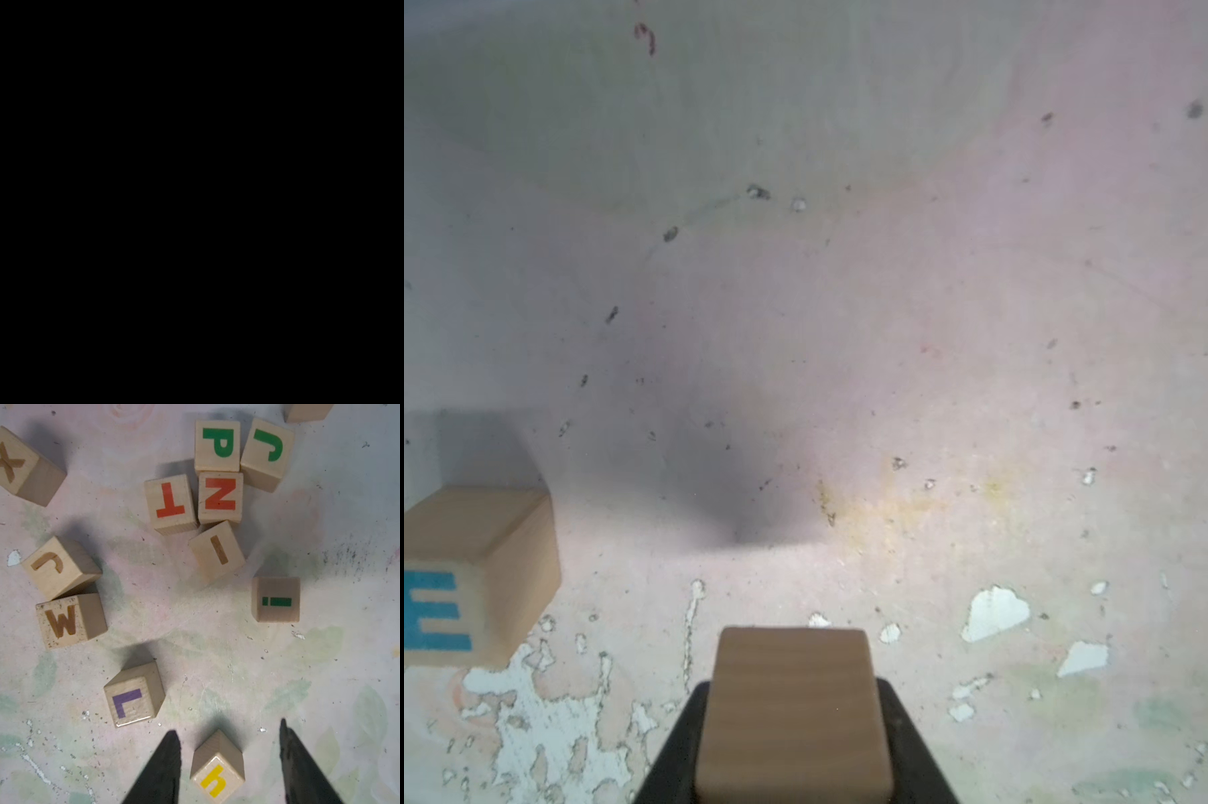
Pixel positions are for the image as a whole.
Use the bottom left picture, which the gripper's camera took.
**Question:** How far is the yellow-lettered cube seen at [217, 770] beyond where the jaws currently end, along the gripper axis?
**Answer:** around 4.6 centimetres

